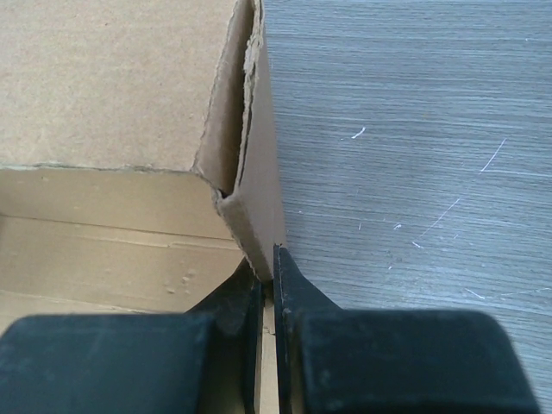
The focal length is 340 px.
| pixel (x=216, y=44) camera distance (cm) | 7.1 |
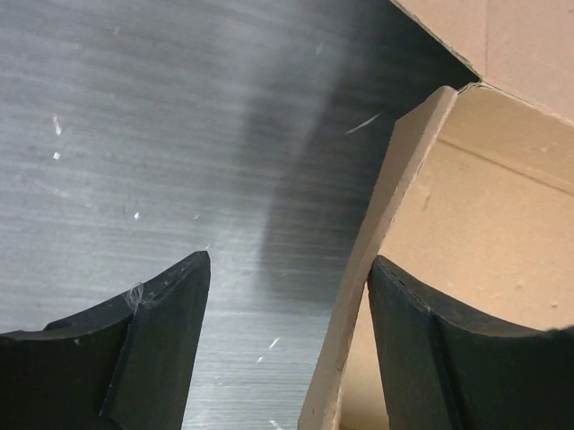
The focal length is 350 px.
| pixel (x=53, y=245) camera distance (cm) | 21.6 |
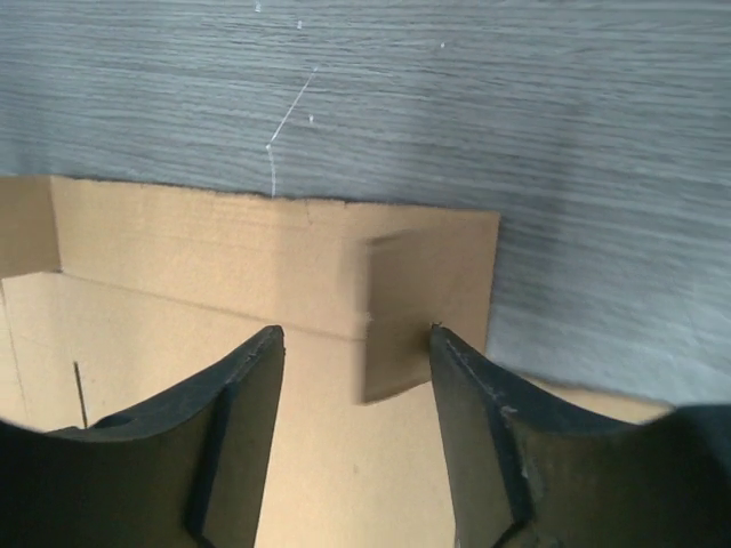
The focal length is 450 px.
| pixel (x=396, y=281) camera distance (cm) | 13.0 |
